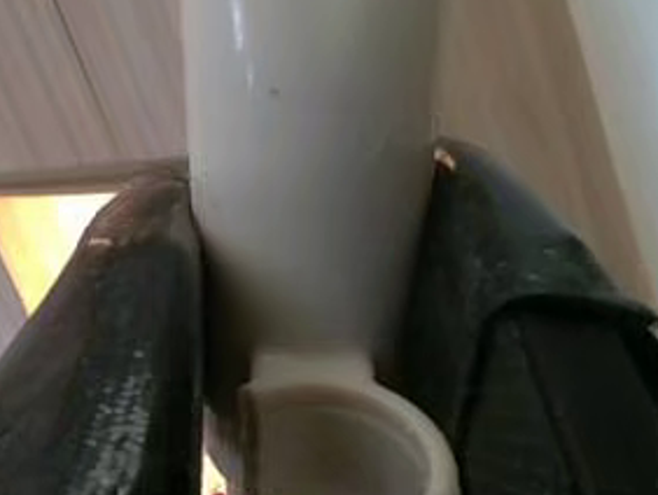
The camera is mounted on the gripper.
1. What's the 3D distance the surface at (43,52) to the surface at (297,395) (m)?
1.197
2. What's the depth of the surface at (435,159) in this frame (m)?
0.079
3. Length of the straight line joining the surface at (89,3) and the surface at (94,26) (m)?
0.030
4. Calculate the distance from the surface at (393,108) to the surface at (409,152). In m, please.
0.004
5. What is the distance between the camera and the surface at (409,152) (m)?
0.075
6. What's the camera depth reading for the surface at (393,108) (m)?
0.075
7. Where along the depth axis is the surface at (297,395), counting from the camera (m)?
0.074
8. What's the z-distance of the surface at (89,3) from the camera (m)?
1.039
